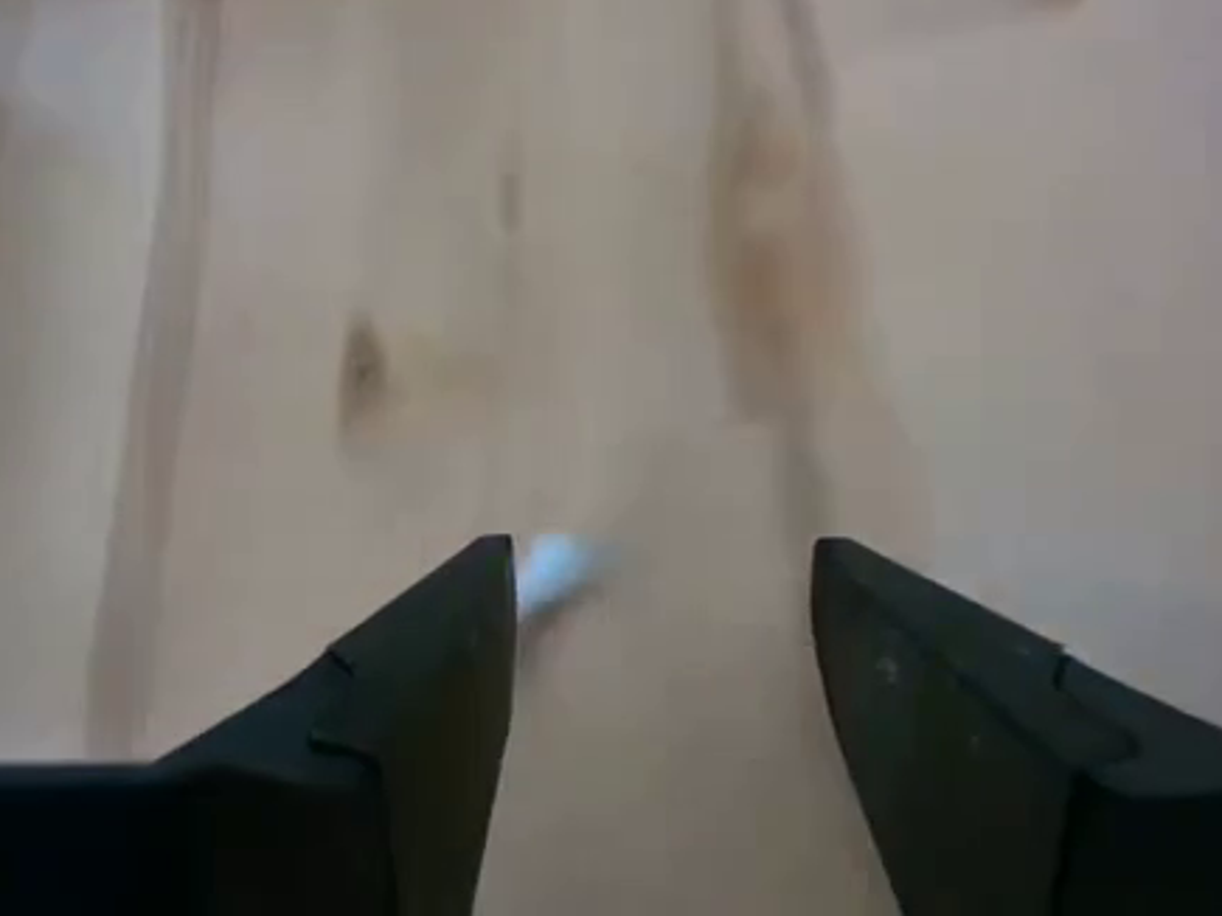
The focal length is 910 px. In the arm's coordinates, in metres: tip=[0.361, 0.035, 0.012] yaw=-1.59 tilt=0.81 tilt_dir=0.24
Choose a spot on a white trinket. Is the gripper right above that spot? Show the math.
White trinket: pixel (552, 571)
Where the gripper would land: (694, 611)
Error right in the picture ≈ -0.020 m
Error up in the picture ≈ 0.008 m
Picture right, in the arm's axes = (cos(yaw), sin(yaw)) = (cos(-1.59), sin(-1.59)) = (-0.019, -1.000)
Picture up, in the arm's axes = (-sin(yaw), cos(yaw)) = (1.000, -0.019)
Move = error right · picture right + error up · picture up = -0.020 · (-0.019, -1.000) + 0.008 · (1.000, -0.019) = (0.008, 0.020) m
Goal = tip + move = (0.361, 0.035) + (0.008, 0.020) = (0.369, 0.055) m
Distance to move = √(0.008² + 0.020²) = 0.022 m
Lined up (within 0.02 m)? 0.022 ≥ 0.02, so no
